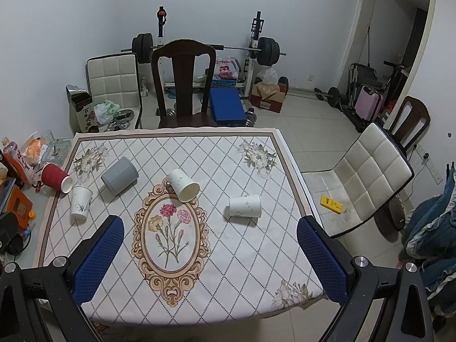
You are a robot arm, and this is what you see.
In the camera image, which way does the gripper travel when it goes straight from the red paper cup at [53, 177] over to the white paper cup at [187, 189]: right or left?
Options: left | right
right
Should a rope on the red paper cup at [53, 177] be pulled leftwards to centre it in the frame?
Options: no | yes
no
